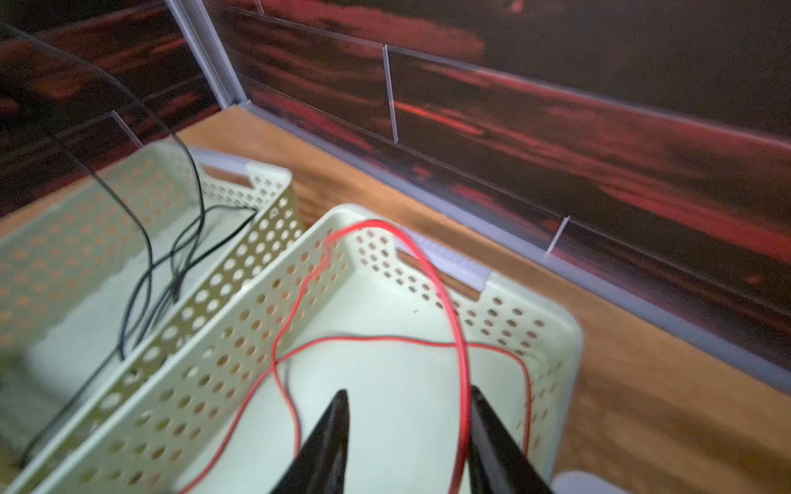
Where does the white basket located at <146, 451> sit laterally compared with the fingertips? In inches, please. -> 6.3 in left.
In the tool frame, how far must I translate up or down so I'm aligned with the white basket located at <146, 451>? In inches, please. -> 4.0 in down.
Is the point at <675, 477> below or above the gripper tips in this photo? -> Below.
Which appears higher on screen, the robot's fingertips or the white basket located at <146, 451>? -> The robot's fingertips.
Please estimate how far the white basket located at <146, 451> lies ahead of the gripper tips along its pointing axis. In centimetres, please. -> 4.0 cm.
